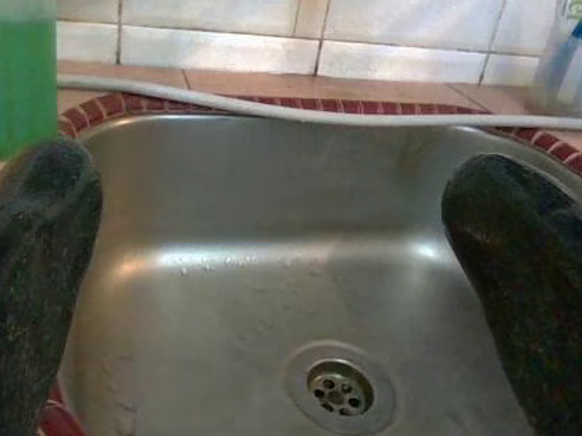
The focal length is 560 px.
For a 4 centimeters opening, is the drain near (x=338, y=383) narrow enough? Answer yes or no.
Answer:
no
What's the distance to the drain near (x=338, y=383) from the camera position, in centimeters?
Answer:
42.4
